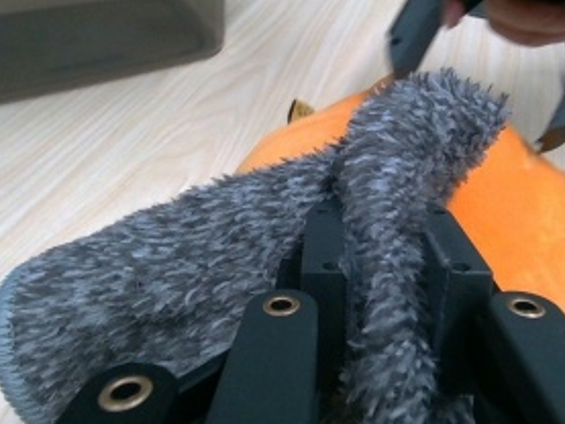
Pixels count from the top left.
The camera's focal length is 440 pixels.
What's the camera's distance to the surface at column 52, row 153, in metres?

About 0.267 m

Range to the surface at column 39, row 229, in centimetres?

About 23.1 cm

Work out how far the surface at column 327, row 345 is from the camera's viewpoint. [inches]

About 3.0 in

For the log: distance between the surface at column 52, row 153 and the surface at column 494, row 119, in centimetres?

About 24.1 cm

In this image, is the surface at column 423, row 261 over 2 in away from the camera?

Yes

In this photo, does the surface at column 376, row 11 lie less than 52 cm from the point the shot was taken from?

Yes

